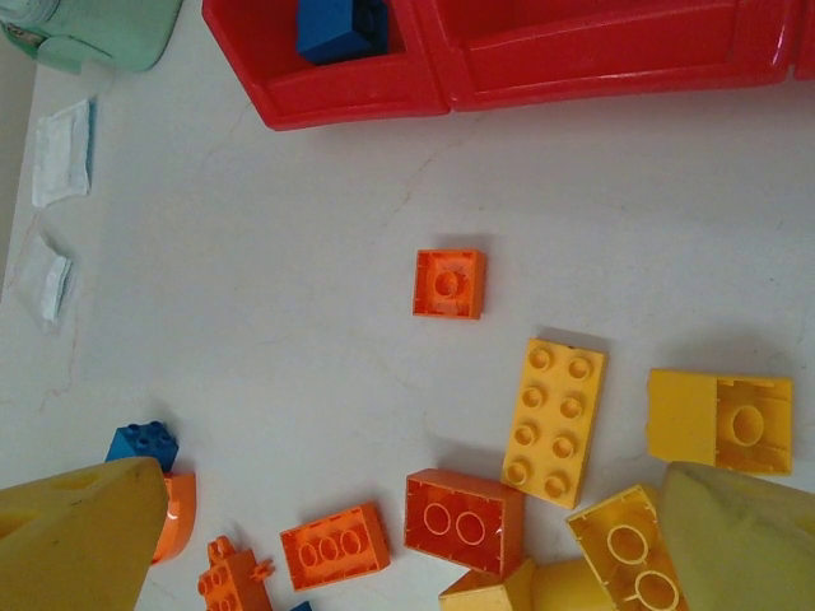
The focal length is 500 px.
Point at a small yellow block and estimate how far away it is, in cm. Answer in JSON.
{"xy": [562, 376], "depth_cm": 20.1}
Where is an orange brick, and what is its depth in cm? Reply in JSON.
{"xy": [344, 546], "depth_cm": 25.4}
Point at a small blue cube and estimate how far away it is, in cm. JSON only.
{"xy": [134, 439], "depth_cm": 34.7}
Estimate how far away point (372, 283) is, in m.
0.271
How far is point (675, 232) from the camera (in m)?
0.190
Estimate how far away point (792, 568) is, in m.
0.063
